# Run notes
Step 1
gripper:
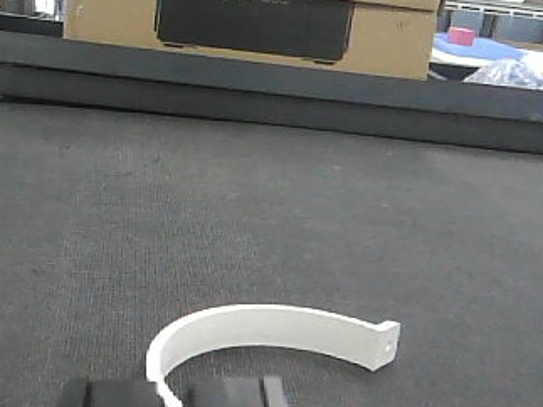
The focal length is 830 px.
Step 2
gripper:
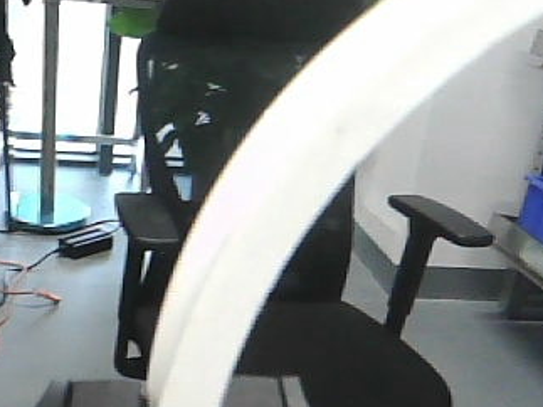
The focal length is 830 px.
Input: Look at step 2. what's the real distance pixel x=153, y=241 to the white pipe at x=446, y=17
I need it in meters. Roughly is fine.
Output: 1.20 m
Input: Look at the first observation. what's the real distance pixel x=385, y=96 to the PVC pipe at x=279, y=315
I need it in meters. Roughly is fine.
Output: 0.59 m
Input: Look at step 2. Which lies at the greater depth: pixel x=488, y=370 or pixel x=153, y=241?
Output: pixel x=488, y=370
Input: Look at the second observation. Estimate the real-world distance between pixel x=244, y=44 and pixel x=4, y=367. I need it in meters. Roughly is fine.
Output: 0.99 m
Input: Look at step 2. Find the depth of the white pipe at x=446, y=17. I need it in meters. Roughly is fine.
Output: 0.09 m
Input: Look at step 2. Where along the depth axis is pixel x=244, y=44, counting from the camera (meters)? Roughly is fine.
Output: 1.61 m
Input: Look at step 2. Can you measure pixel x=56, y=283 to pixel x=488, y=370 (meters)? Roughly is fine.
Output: 1.22 m
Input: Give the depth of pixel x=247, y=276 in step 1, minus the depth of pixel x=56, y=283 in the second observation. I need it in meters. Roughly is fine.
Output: -1.82 m
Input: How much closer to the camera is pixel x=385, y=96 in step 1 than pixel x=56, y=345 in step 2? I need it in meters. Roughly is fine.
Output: 1.05 m
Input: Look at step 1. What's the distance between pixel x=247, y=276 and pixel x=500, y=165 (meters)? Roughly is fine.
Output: 0.51 m
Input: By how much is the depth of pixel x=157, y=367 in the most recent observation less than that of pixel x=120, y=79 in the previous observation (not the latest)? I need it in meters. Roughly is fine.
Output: 0.89 m
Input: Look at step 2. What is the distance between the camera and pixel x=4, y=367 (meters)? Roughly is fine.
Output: 1.96 m
